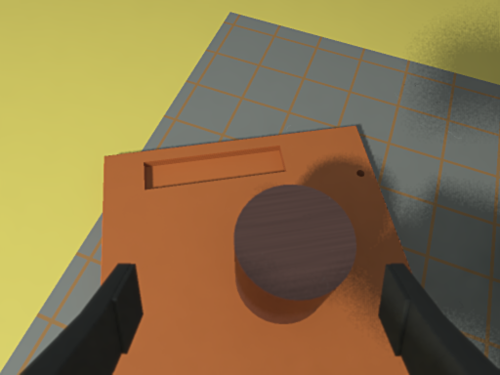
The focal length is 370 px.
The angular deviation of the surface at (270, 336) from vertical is 90°.
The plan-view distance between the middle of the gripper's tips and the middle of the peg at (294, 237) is 2.7 centimetres.
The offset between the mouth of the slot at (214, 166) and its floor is 0.5 centimetres.
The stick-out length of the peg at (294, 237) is 5.1 centimetres.
